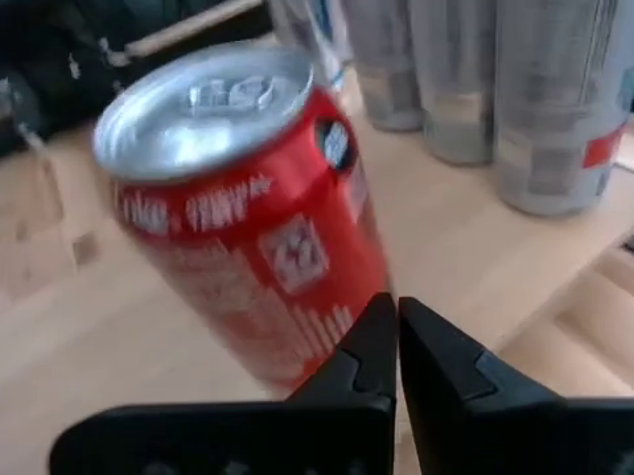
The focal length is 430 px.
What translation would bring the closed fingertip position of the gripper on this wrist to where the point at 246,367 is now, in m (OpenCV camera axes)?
(-0.045, 0.022, 0.030)

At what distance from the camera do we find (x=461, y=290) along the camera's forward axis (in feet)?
0.62

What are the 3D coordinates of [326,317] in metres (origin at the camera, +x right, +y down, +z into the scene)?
(0.003, 0.021, 0.115)

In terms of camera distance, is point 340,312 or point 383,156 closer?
point 340,312

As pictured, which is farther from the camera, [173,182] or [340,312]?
[340,312]

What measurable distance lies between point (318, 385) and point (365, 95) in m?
0.25

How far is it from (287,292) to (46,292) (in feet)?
0.73

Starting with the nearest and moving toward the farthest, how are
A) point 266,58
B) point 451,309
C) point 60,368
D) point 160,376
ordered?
point 266,58
point 451,309
point 160,376
point 60,368

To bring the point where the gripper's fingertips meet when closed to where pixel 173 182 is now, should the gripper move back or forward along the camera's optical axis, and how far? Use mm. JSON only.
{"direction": "back", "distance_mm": 19}

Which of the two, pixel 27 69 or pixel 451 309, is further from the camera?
pixel 27 69

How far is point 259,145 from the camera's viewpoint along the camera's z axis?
88 millimetres

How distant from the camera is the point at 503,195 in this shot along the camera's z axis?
8.44 inches

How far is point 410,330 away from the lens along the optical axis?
3.25 inches

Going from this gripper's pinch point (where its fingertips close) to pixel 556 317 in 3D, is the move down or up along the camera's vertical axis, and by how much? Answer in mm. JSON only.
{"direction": "down", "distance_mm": 24}

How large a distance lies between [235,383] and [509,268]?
0.440 feet

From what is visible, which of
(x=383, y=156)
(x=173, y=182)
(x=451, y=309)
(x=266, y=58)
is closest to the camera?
(x=173, y=182)

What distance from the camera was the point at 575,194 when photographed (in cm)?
18.5

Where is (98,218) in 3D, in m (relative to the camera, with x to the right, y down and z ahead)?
(-0.187, -0.017, 0.390)

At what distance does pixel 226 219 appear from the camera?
0.09m

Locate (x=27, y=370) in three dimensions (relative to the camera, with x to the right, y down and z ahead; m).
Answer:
(-0.146, 0.067, 0.232)

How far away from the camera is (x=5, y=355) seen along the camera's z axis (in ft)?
0.80

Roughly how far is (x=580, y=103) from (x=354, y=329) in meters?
0.14

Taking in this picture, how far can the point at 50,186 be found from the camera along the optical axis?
17.66 inches

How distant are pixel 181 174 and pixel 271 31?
1.826ft

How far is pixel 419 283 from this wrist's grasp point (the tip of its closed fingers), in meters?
0.10

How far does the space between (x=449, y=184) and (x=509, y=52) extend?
8.8 centimetres

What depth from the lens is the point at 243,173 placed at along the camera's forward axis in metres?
0.09
